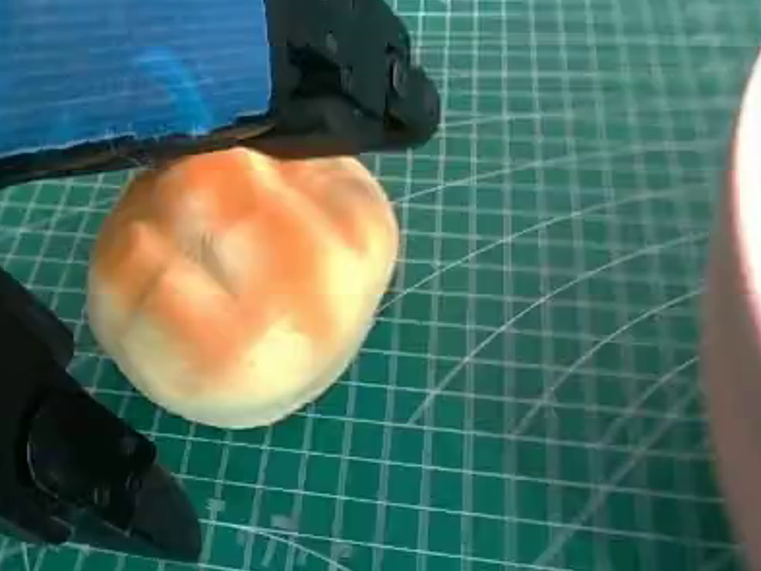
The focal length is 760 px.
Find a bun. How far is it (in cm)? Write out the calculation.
Location: (241, 279)
Endpoints: (90, 275), (379, 300)
Size in pixels = √((379 - 90)² + (300 - 275)²) = 290 px
True size ≈ 6.6 cm
Depth = focal length · true size / size in pixels = 760 · 6.6 / 290 = 17.3 cm
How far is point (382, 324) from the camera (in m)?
0.201
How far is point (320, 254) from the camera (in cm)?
16.5
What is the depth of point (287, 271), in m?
0.162
